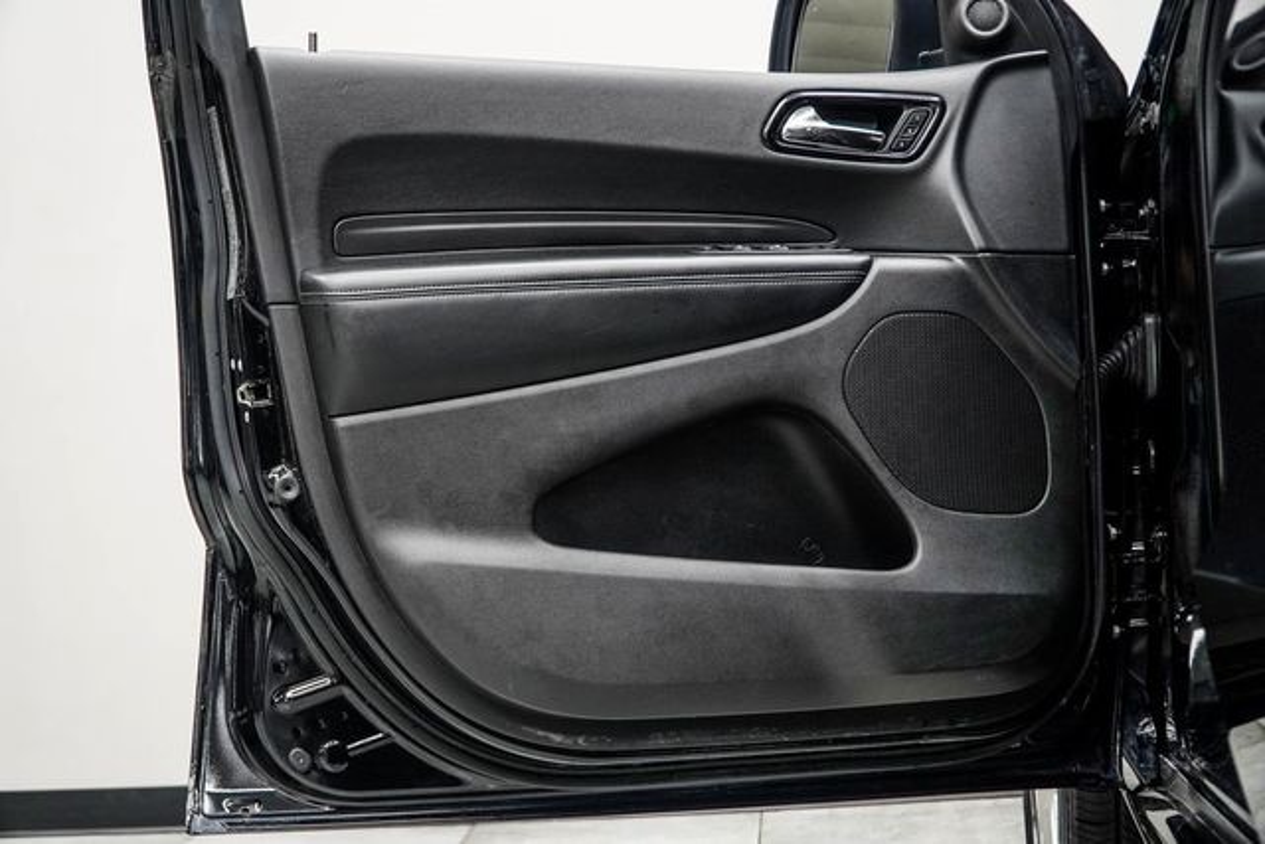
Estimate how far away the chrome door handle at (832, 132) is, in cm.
244.0
